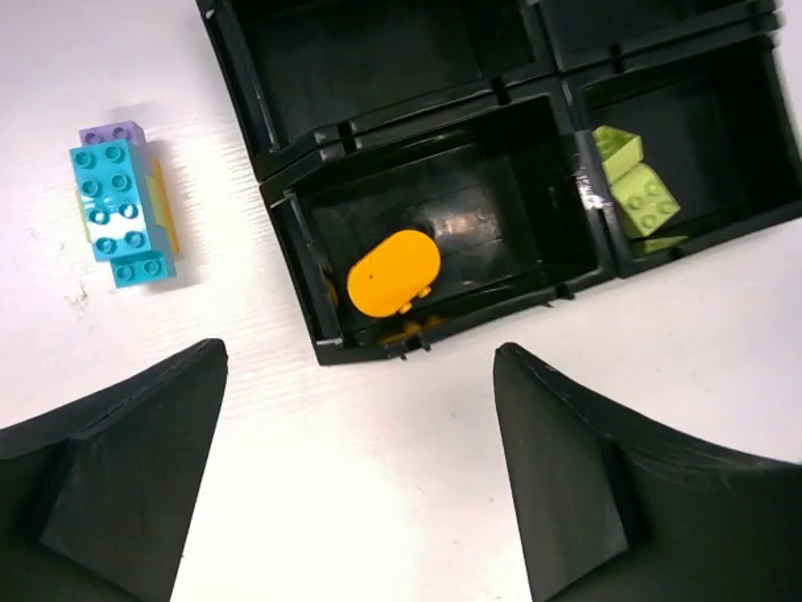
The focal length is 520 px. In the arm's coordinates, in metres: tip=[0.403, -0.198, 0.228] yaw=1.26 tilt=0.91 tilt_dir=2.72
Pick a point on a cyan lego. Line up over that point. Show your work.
Cyan lego: pixel (111, 180)
Where the gripper would land: (330, 326)
Gap right in the picture ≈ -0.121 m
Gap up in the picture ≈ 0.081 m
Picture right, in the arm's axes = (cos(yaw), sin(yaw)) = (cos(1.26), sin(1.26)) = (0.306, 0.952)
Picture up, in the arm's axes = (-sin(yaw), cos(yaw)) = (-0.952, 0.306)
Move = gap right * picture right + gap up * picture up = -0.121 * (0.306, 0.952) + 0.081 * (-0.952, 0.306) = (-0.114, -0.090) m
Goal = tip + move = (0.403, -0.198) + (-0.114, -0.090) = (0.289, -0.288) m
Length of the move = sqrt((-0.114)^2 + (-0.090)^2) = 0.145 m
Lined up before moving (within 0.02 m)? 0.145 >= 0.02, so no
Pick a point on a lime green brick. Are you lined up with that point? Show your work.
Lime green brick: pixel (648, 205)
Where the gripper would land: (330, 326)
Gap right in the picture ≈ 0.216 m
Gap up in the picture ≈ 0.081 m
Picture right, in the arm's axes = (cos(yaw), sin(yaw)) = (cos(1.26), sin(1.26)) = (0.306, 0.952)
Picture up, in the arm's axes = (-sin(yaw), cos(yaw)) = (-0.952, 0.306)
Move = gap right * picture right + gap up * picture up = 0.216 * (0.306, 0.952) + 0.081 * (-0.952, 0.306) = (-0.011, 0.230) m
Goal = tip + move = (0.403, -0.198) + (-0.011, 0.230) = (0.392, 0.032) m
Length of the move = sqrt((-0.011)^2 + 0.230^2) = 0.230 m
Lined up (within 0.02 m)? 0.230 >= 0.02, so no
